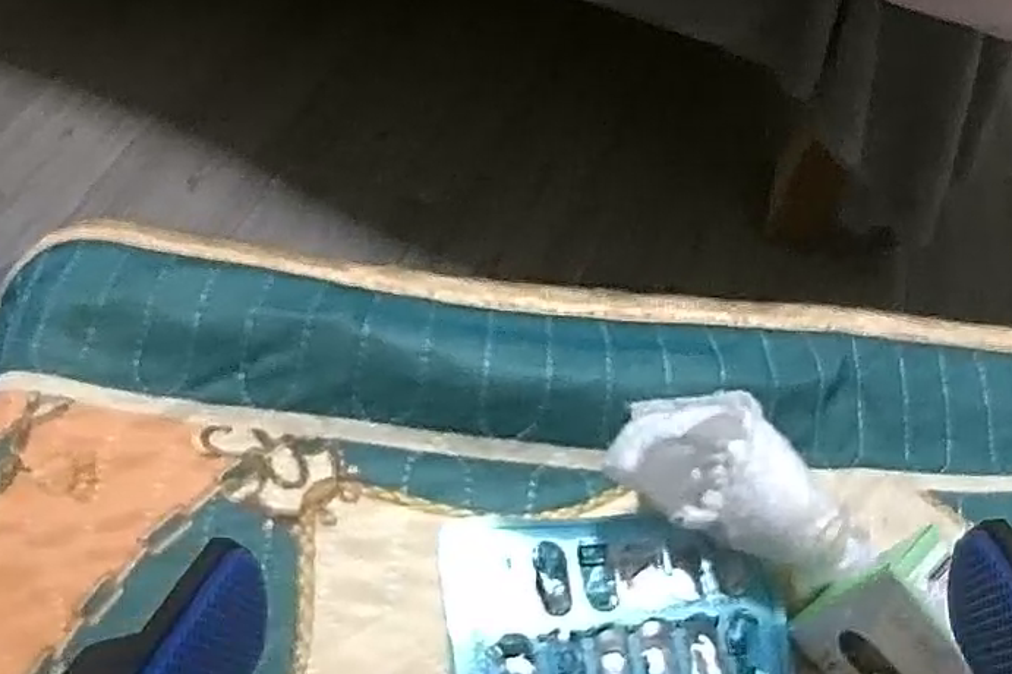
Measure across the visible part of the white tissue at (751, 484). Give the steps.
Physical span ≈ 3.5 cm
Edge pixels: (715, 538), (783, 437)
Span in the image = sqrt((783 - 715)^2 + (538 - 437)^2) = 122 px
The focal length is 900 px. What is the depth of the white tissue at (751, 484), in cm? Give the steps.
Distance from the camera = focal length * physical span / span in the image = 900 * 3.5 / 122 = 25.8 cm
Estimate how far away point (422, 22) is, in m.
0.752
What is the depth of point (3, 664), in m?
0.195
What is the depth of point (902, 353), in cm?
32.4
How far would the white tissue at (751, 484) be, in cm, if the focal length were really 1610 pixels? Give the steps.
Distance from the camera = focal length * physical span / span in the image = 1610 * 3.5 / 122 = 46.2 cm
